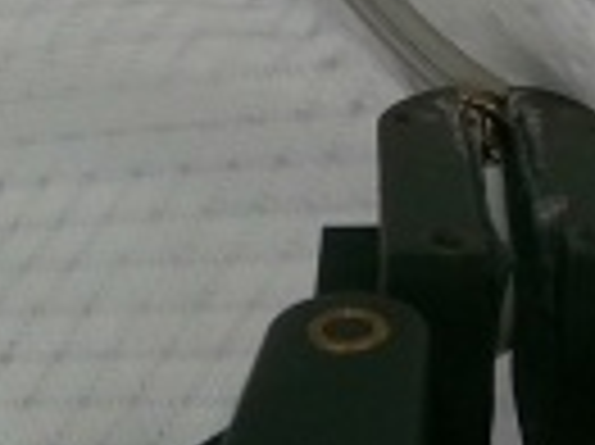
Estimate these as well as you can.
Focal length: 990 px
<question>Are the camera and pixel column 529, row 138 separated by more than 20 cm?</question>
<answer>no</answer>
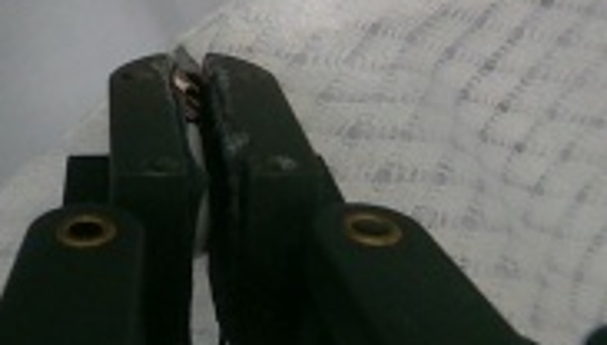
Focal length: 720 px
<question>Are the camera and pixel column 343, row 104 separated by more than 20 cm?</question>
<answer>no</answer>
